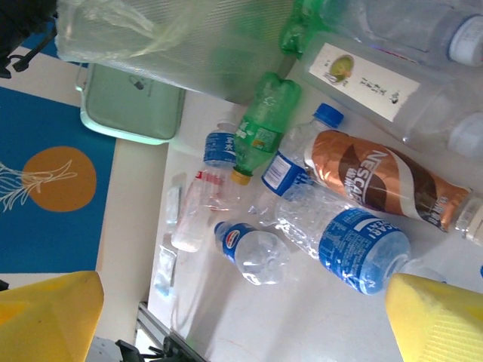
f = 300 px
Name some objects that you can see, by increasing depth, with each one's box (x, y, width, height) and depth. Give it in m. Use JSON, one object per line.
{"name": "clear plastic bottle", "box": [302, 32, 181, 126], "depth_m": 0.213}
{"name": "clear plastic bottle", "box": [320, 0, 163, 68], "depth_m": 0.225}
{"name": "clear plastic bottle", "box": [277, 184, 165, 111], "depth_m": 0.231}
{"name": "clear plastic bottle", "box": [250, 103, 93, 123], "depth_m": 0.331}
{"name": "clear plastic bottle", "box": [214, 220, 76, 65], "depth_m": 0.352}
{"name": "green plastic bottle", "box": [279, 0, 50, 59], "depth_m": 0.354}
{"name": "green plastic bottle", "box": [232, 72, 69, 114], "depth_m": 0.391}
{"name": "clear plastic bottle", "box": [171, 122, 70, 131], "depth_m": 0.483}
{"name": "light green lunch box", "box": [76, 64, 109, 81], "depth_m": 0.680}
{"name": "blue picture", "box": [0, 87, 115, 186], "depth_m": 0.714}

